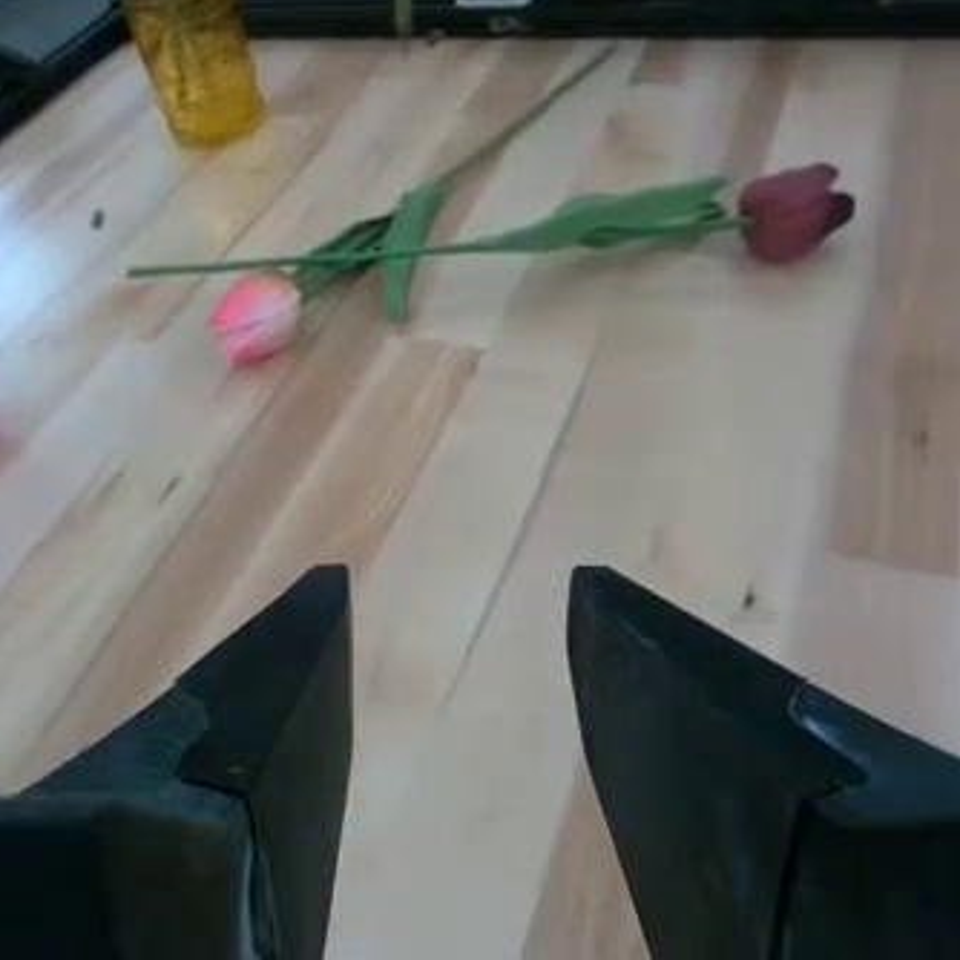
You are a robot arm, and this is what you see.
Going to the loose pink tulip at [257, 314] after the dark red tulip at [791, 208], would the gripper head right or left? Left.
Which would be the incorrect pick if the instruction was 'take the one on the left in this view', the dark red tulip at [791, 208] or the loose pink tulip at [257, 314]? The dark red tulip.
